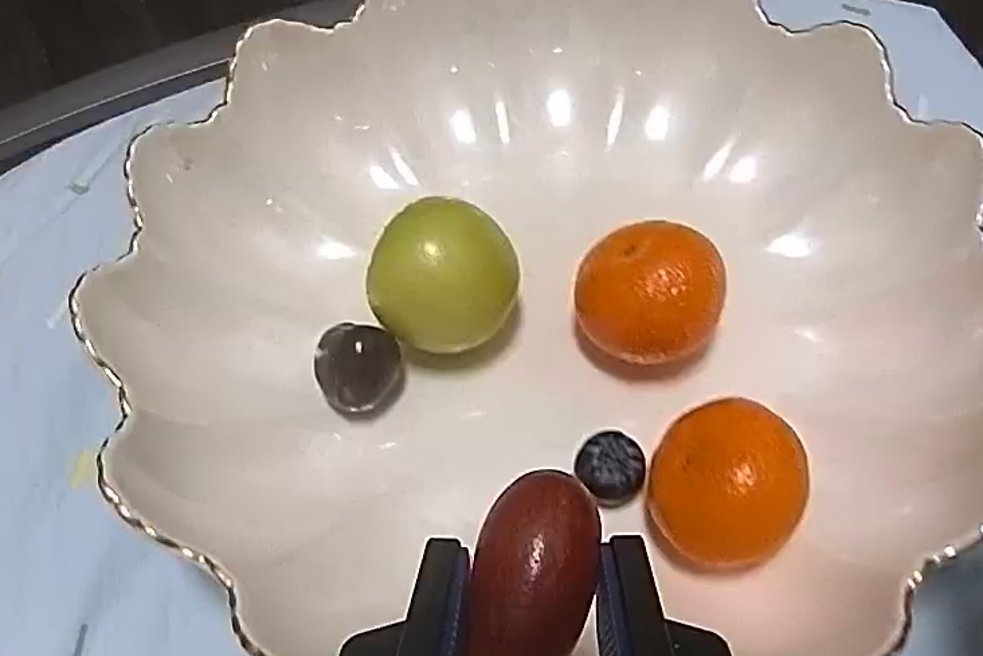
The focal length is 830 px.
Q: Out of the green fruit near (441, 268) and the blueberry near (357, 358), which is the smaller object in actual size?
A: blueberry
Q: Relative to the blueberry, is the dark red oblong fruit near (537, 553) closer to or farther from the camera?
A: closer
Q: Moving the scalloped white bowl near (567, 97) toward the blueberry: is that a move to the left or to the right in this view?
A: left
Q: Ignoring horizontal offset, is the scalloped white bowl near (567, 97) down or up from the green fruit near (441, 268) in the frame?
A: up
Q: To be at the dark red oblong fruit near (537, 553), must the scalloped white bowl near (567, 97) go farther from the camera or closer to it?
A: closer
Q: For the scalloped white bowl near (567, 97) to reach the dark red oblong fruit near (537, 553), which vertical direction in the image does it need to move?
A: down
